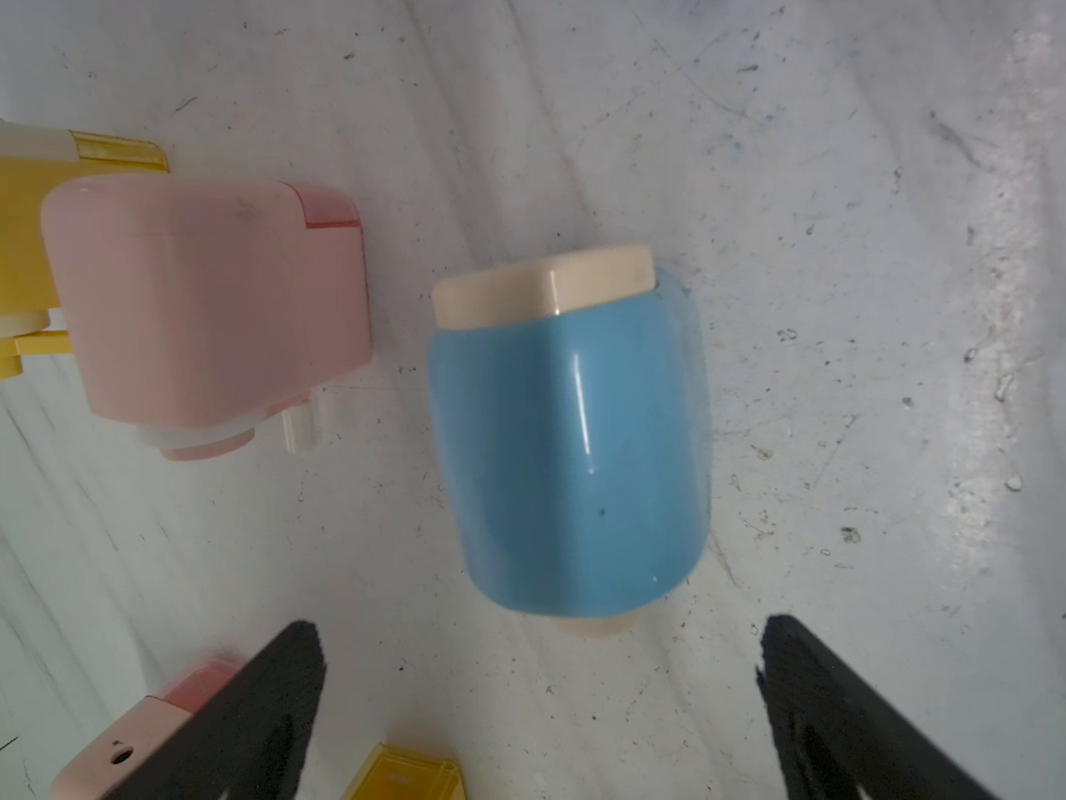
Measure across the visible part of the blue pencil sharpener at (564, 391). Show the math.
True span ≈ 6.3 cm
Edge pixels: (537, 260), (610, 616)
Apparent span = sqrt((610 - 537)^2 + (616 - 260)^2) = 363 px
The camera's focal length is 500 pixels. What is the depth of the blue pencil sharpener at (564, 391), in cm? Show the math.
Depth = focal length * true span / apparent span = 500 * 6.3 / 363 = 8.7 cm
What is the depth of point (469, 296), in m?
0.094
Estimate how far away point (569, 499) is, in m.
0.090
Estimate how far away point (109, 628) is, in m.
0.310
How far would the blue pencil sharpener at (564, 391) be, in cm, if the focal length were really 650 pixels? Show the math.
Depth = focal length * true span / apparent span = 650 * 6.3 / 363 = 11.3 cm
